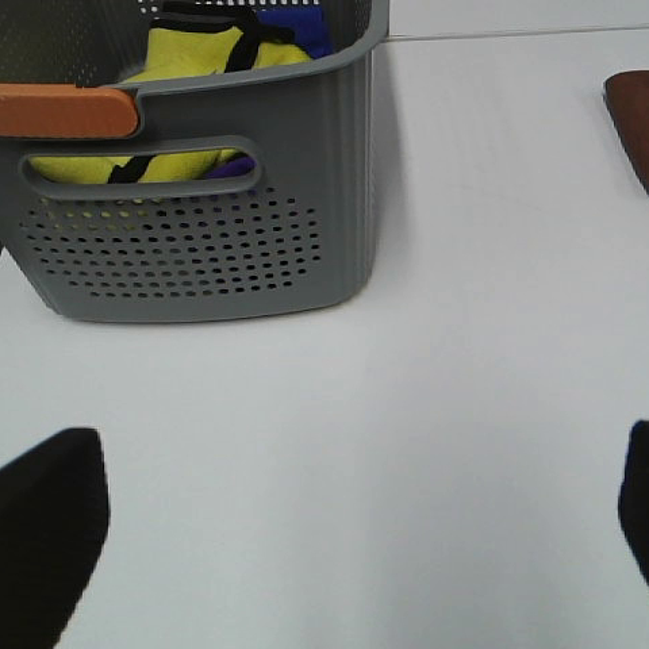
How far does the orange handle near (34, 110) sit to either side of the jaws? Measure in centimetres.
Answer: left: 14.0 cm
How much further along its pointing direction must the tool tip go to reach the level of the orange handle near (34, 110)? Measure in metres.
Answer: approximately 0.204 m
